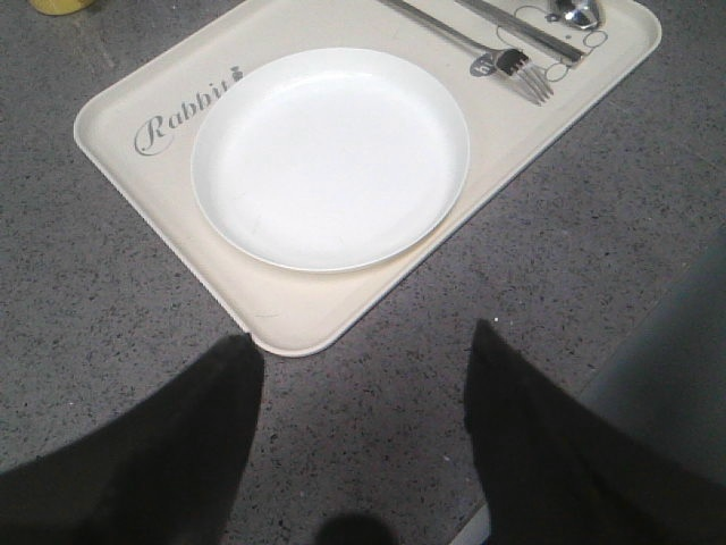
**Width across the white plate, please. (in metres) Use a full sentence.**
The real width of the white plate is roughly 0.183 m.

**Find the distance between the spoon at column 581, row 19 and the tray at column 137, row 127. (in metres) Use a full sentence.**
The vector from the spoon at column 581, row 19 to the tray at column 137, row 127 has a length of 0.348 m.

